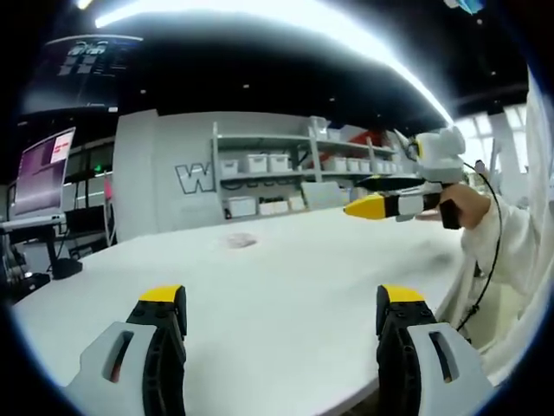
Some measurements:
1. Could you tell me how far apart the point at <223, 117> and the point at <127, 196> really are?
6.9 ft
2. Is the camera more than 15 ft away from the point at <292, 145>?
nope
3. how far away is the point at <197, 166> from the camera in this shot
8.8 ft
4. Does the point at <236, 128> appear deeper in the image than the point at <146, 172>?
yep
